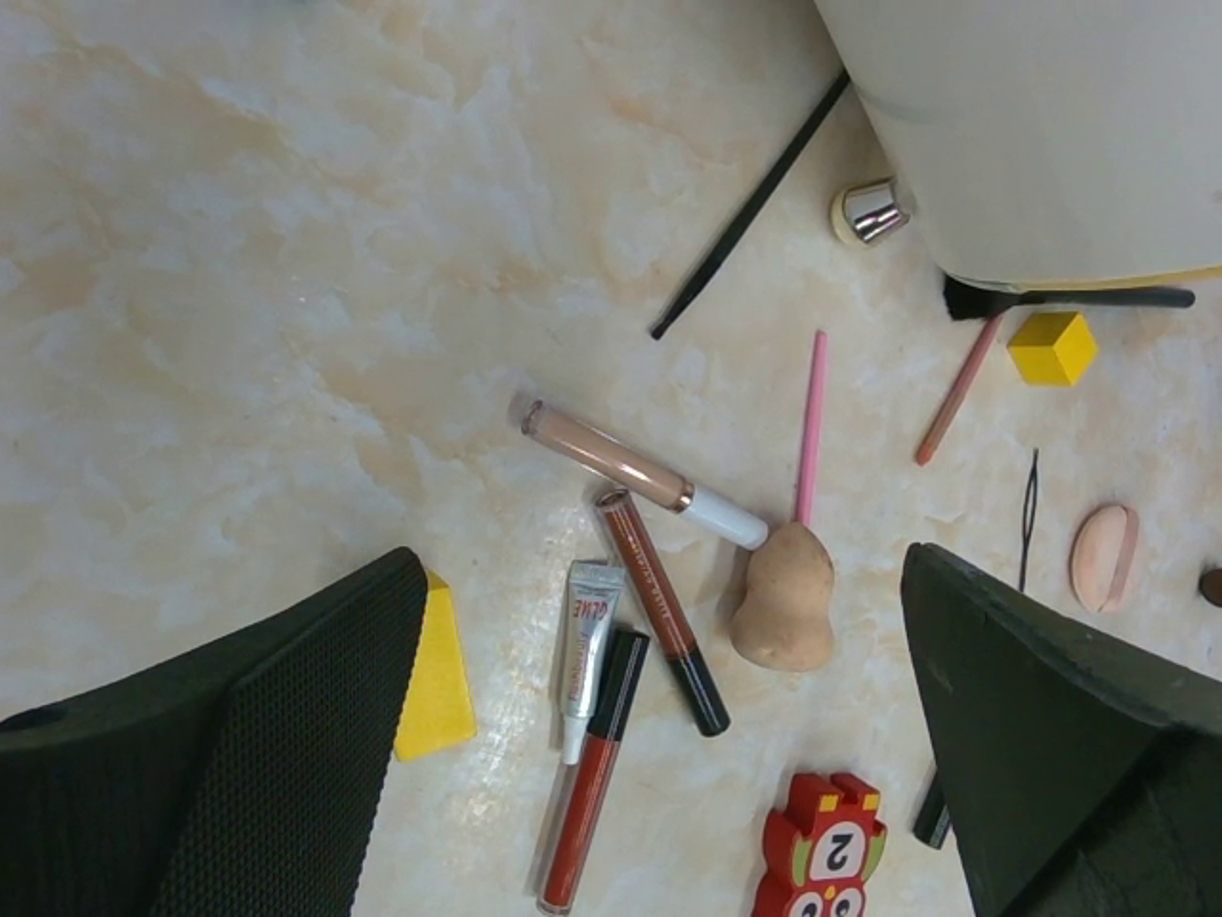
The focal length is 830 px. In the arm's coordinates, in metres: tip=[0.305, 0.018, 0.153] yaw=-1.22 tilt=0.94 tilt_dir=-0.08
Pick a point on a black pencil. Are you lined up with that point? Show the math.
Black pencil: pixel (730, 237)
Where the gripper would land if lowered straight down: (452, 498)
Error right in the picture ≈ 0.103 m
Error up in the picture ≈ 0.094 m
Picture right, in the arm's axes = (cos(yaw), sin(yaw)) = (cos(-1.22), sin(-1.22)) = (0.344, -0.939)
Picture up, in the arm's axes = (-sin(yaw), cos(yaw)) = (0.939, 0.344)
Move = error right * picture right + error up * picture up = 0.103 * (0.344, -0.939) + 0.094 * (0.939, 0.344) = (0.124, -0.064) m
Target = tip + move = (0.305, 0.018) + (0.124, -0.064) = (0.429, -0.046) m
Distance to move = sqrt(0.124^2 + (-0.064)^2) = 0.140 m
Lined up (within 0.02 m)? 0.140 >= 0.02, so no
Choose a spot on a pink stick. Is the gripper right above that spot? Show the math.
Pink stick: pixel (820, 339)
Where the gripper would land if lowered straight down: (452, 498)
Error right in the picture ≈ 0.150 m
Error up in the picture ≈ 0.059 m
Picture right, in the arm's axes = (cos(yaw), sin(yaw)) = (cos(-1.22), sin(-1.22)) = (0.344, -0.939)
Picture up, in the arm's axes = (-sin(yaw), cos(yaw)) = (0.939, 0.344)
Move = error right * picture right + error up * picture up = 0.150 * (0.344, -0.939) + 0.059 * (0.939, 0.344) = (0.107, -0.121) m
Target = tip + move = (0.305, 0.018) + (0.107, -0.121) = (0.412, -0.103) m
Distance to move = sqrt(0.107^2 + (-0.121)^2) = 0.162 m
Lined up (within 0.02 m)? 0.162 >= 0.02, so no
